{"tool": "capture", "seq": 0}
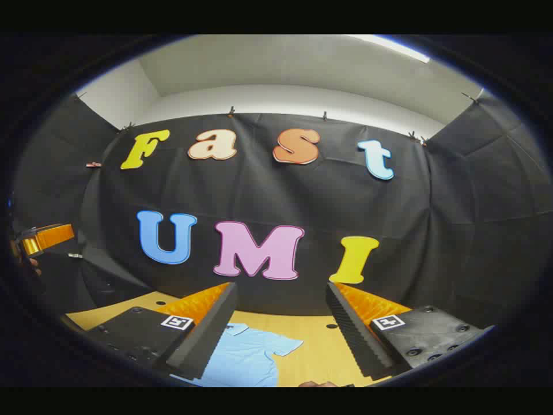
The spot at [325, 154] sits 31.0 inches from the camera.
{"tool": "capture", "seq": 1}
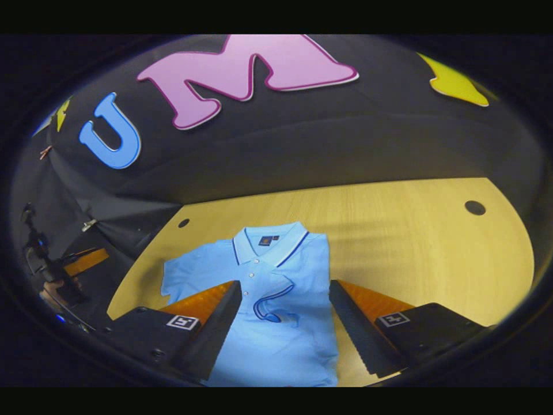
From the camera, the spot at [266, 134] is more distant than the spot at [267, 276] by 1.9 inches.
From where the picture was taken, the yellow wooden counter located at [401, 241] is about 10.9 inches away.
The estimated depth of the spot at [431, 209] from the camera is 11.8 inches.
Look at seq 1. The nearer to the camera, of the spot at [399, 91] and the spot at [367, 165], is the spot at [399, 91].
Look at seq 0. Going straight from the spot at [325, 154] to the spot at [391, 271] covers 27.7 inches.
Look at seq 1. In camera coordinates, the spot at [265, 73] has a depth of 9.4 inches.
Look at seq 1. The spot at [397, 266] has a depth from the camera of 9.6 inches.
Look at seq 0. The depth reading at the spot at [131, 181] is 29.0 inches.
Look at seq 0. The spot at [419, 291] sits 25.3 inches from the camera.
